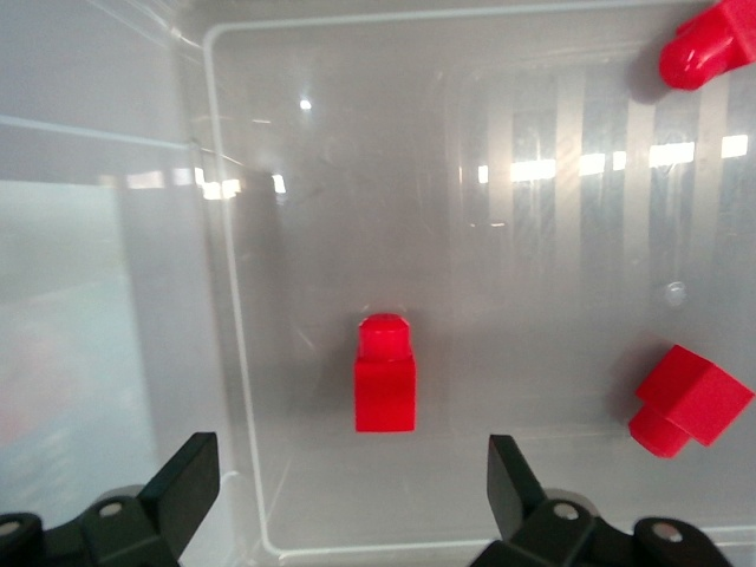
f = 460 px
how far ahead of the gripper tips is the red block at (693, 401) along its axis
Give it in cm. Roughly is fine. Just the number.
7

how far left or right do the fingers have to go to be in line with the red block at (693, 401)
Give it in cm. Roughly is fine. Just the number. Positive means right.
17

